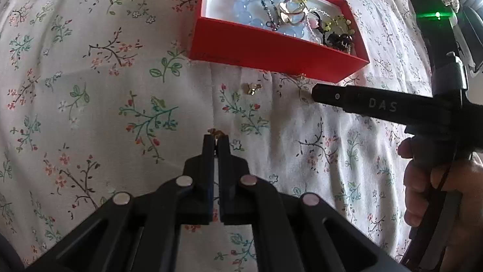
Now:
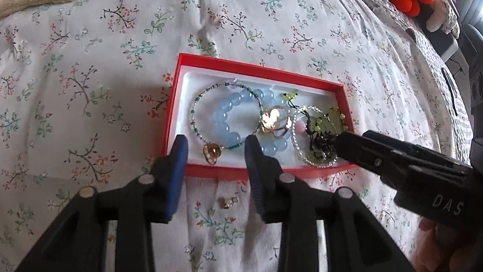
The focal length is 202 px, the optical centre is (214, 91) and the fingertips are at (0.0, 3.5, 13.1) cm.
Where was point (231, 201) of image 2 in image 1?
[255, 87]
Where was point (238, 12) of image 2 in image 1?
out of view
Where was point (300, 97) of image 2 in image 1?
[310, 3]
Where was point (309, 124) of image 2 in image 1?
[320, 24]
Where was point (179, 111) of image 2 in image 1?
out of view
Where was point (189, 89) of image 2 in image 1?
out of view
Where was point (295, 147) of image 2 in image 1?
[312, 34]
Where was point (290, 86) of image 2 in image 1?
out of view
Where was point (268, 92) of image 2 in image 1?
out of view
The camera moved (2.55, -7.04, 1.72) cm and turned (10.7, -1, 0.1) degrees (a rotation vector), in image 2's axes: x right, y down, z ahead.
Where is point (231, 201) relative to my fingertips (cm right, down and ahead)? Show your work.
In image 1: (255, 87)
Lens distortion: too large to triangulate
Estimated depth ~ 16.5 cm
Right of the camera ~ 1.5 cm
Down from the camera ~ 10.2 cm
Offset = (right, down, depth) - fingertips = (1.5, 10.2, 16.5) - (0.0, 3.5, 13.1) = (1.5, 6.7, 3.4) cm
If I closed now, would that point be between the fingertips? no
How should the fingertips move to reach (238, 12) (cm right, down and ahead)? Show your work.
In image 1: out of view, so can't triangulate
Estimated depth ~ 27.9 cm
Right of the camera ~ 3.5 cm
Down from the camera ~ -11.5 cm
Offset = (right, down, depth) - fingertips = (3.5, -11.5, 27.9) - (0.0, 3.5, 13.1) = (3.5, -15.0, 14.8) cm
If I closed now, would that point be between the fingertips? no
